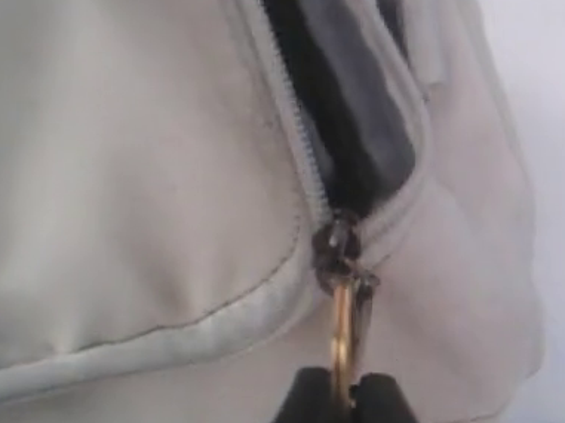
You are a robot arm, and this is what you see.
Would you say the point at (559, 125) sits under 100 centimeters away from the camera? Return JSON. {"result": true}
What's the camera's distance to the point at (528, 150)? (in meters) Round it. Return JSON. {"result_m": 0.43}
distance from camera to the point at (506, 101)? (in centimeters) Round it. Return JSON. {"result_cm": 44}
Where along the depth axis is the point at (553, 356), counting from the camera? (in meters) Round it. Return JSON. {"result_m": 0.37}
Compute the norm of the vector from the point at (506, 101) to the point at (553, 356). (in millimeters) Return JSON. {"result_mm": 159}
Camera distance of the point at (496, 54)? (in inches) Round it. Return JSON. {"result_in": 18}
